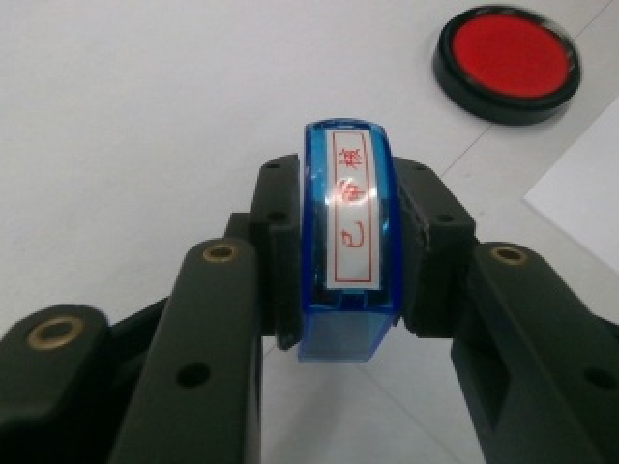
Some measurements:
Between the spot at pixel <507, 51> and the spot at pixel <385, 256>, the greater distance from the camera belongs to the spot at pixel <507, 51>.
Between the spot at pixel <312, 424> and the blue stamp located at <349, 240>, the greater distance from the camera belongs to the spot at pixel <312, 424>.
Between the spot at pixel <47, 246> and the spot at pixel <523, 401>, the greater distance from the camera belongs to the spot at pixel <47, 246>.
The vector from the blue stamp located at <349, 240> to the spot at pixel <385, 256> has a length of 1 centimetre.
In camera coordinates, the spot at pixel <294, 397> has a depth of 14 centimetres.
